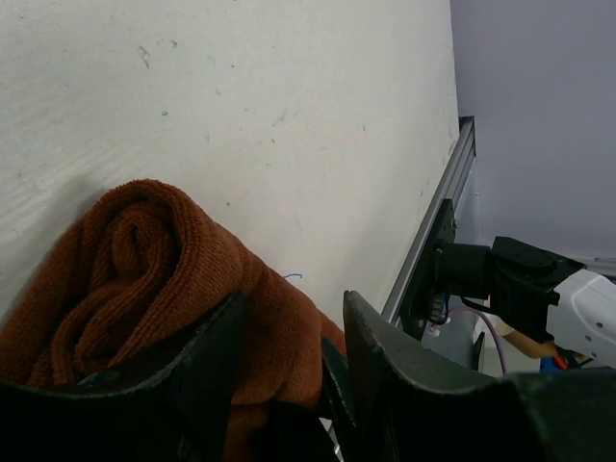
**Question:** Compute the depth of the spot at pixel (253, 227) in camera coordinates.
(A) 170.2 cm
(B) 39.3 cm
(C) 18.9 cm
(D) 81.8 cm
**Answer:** (C)

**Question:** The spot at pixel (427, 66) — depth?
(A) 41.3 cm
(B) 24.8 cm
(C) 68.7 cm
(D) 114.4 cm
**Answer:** (A)

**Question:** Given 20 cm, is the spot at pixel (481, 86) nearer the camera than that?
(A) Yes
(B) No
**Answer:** (B)

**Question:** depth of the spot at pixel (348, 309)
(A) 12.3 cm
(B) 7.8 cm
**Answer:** (A)

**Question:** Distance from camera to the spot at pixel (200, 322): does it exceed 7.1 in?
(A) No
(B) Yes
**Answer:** (A)

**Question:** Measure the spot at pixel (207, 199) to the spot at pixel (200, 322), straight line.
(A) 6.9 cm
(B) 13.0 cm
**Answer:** (A)

